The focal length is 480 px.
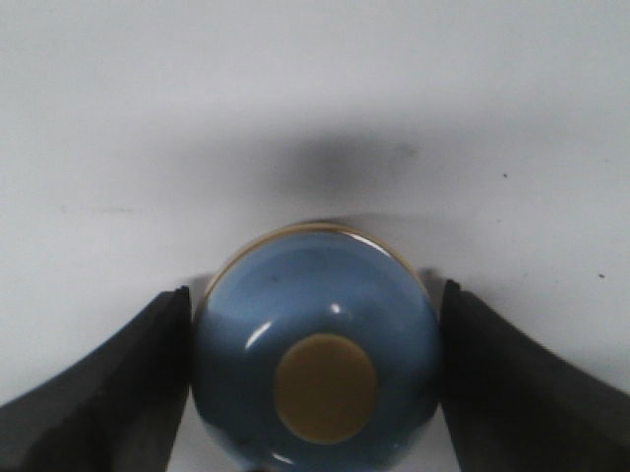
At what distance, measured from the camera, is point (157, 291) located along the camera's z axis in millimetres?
136

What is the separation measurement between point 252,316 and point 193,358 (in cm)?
1.9

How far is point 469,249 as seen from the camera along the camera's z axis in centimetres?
14.0

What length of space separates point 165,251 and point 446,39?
101 mm

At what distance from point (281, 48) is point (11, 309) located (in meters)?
0.104

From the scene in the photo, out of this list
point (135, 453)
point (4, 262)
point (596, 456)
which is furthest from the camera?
point (4, 262)

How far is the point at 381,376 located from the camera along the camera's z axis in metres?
0.099

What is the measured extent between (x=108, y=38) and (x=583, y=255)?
0.489 ft

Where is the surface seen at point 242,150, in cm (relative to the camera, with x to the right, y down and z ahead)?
(-2.1, -1.8, 13.8)

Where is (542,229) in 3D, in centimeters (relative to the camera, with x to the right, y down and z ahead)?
(6.6, 0.4, 14.1)

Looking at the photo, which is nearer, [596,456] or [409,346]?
[596,456]

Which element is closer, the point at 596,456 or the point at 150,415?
the point at 596,456

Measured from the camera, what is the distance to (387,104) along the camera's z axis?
140 millimetres

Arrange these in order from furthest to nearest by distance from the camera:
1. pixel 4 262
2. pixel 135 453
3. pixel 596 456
pixel 4 262 > pixel 135 453 > pixel 596 456

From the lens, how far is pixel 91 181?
0.445 ft

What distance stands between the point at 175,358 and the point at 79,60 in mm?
88

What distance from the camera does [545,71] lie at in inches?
5.60

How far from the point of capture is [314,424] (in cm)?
9.5

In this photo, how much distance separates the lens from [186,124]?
137mm

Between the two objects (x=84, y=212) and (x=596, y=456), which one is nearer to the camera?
(x=596, y=456)

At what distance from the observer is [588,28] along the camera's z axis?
14.3cm

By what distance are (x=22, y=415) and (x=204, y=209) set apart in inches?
2.92

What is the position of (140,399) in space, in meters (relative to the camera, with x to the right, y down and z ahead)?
(-0.033, 0.034, 0.090)
